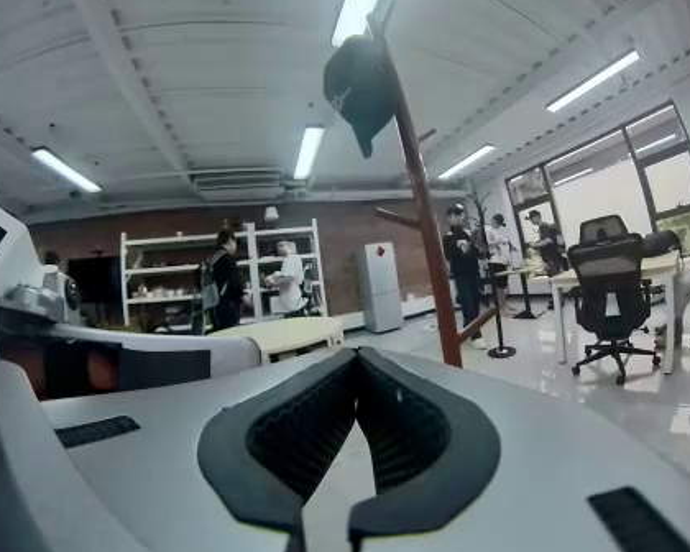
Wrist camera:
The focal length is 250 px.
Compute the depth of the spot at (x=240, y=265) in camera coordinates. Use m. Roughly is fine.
3.35 m
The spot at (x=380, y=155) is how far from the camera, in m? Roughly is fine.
3.35 m
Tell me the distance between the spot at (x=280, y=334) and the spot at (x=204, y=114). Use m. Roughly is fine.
2.23 m
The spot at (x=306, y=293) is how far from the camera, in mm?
2947 mm
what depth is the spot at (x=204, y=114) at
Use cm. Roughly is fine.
195 cm
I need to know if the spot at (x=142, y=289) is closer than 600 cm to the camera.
Yes
